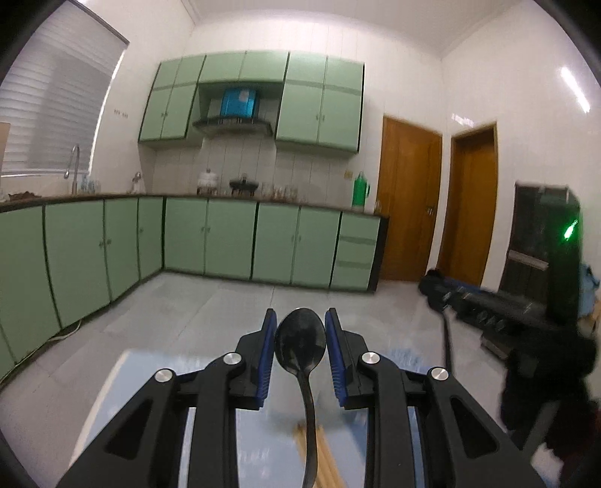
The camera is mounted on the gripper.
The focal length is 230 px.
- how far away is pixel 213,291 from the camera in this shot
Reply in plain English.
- Pixel 213,291 is at a depth of 6.0 feet.
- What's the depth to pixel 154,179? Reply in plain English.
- The camera is separated from pixel 154,179 by 7.7 feet.
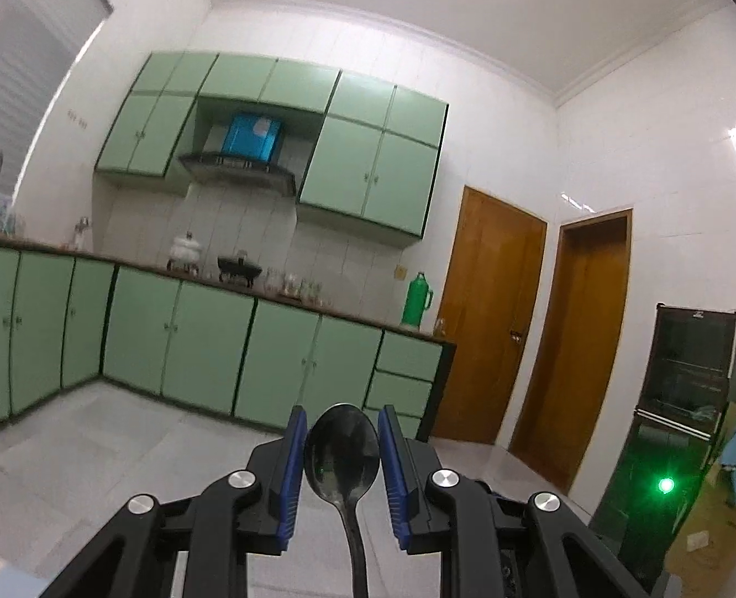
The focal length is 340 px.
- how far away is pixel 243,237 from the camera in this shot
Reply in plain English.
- Pixel 243,237 is at a depth of 7.6 feet.
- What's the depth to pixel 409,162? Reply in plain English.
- The camera is separated from pixel 409,162 by 6.7 feet.
